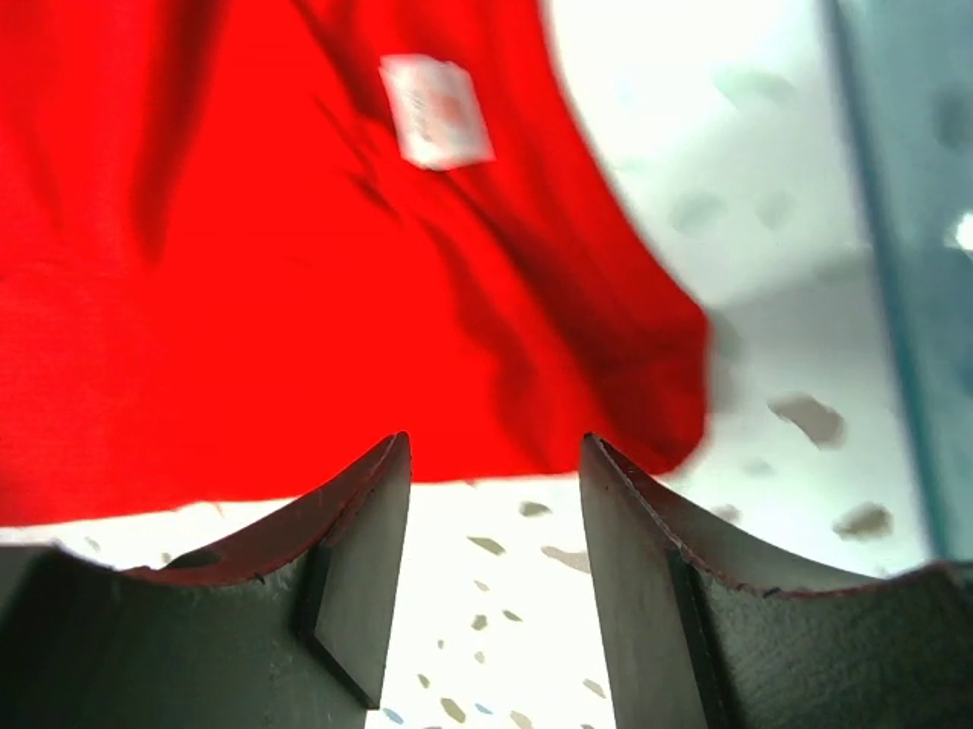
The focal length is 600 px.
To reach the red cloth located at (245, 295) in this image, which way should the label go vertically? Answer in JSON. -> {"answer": "down"}
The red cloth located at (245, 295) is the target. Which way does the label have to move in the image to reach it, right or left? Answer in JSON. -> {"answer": "left"}
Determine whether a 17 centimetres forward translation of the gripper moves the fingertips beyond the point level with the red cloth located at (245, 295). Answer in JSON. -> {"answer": true}
